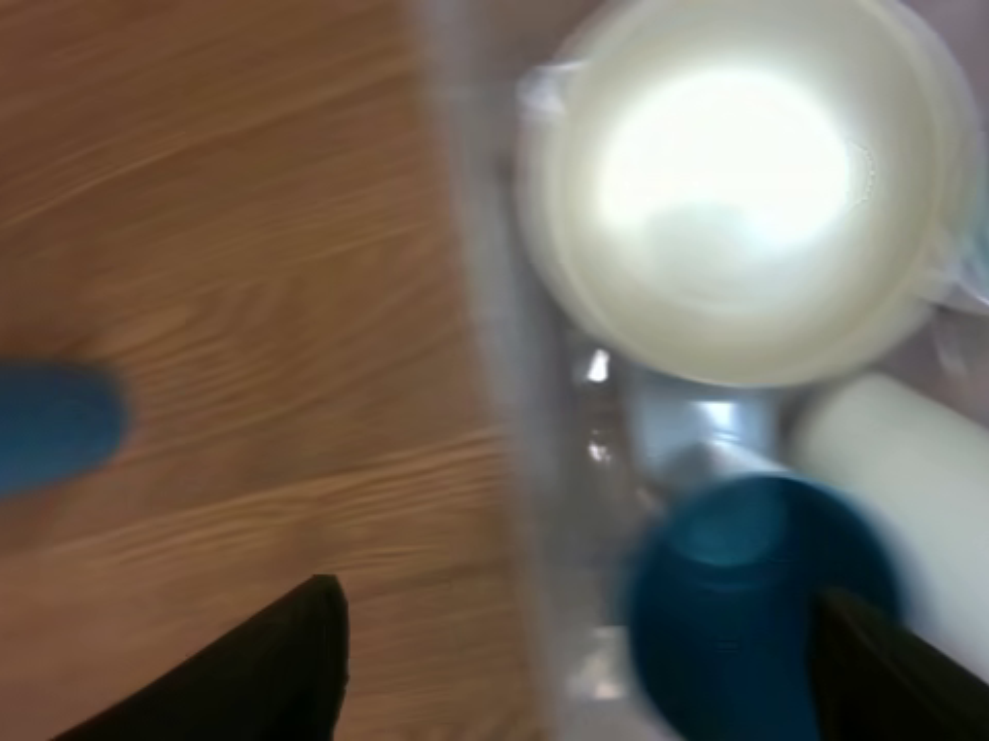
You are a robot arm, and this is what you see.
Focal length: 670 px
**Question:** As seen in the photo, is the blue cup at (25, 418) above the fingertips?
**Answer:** yes

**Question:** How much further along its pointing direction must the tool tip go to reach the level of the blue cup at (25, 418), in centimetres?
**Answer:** 22 cm

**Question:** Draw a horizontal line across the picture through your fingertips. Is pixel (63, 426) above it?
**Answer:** yes

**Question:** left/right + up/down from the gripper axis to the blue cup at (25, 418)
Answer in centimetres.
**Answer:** 28 cm to the left; 10 cm down

